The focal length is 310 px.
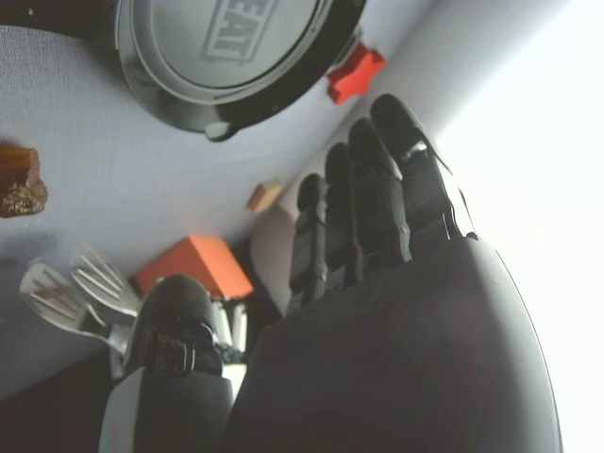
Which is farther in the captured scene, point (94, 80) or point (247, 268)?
point (247, 268)

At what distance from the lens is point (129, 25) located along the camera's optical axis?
132mm

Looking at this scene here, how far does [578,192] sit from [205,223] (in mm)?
415

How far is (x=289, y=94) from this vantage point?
0.770ft

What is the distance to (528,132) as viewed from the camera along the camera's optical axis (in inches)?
11.72

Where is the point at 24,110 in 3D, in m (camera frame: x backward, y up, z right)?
(-0.145, 0.061, -0.145)

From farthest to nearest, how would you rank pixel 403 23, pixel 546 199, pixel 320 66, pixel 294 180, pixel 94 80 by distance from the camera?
pixel 294 180
pixel 546 199
pixel 403 23
pixel 320 66
pixel 94 80

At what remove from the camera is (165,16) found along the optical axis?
0.146 metres

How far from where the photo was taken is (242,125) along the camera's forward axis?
0.744 ft

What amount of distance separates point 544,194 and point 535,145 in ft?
0.176

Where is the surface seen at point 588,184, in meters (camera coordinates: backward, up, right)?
(-0.294, 0.049, 0.262)

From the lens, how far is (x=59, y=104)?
0.154 meters

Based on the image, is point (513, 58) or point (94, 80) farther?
point (513, 58)

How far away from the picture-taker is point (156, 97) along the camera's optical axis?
6.68 inches

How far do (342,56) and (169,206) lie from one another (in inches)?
8.37

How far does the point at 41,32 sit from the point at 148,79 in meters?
0.046

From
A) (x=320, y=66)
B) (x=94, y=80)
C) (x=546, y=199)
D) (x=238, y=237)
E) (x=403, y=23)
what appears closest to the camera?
(x=94, y=80)

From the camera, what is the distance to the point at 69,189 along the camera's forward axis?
0.209m

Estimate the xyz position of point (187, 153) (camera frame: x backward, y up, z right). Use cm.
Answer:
(-25.2, 6.7, -10.9)

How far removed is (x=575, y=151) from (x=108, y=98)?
1.245 ft

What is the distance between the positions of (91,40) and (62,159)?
0.101 metres

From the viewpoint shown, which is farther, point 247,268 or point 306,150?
point 247,268

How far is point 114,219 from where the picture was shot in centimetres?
27.2
